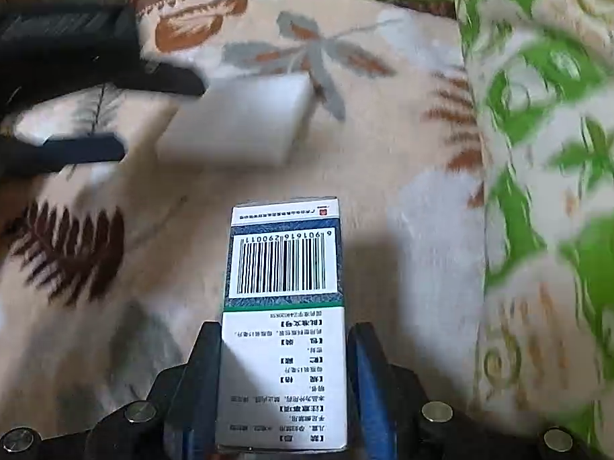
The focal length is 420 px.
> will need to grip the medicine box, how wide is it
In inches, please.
roughly 1.3 inches
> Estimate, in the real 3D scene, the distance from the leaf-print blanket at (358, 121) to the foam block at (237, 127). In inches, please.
roughly 2.5 inches
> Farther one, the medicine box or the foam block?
the foam block
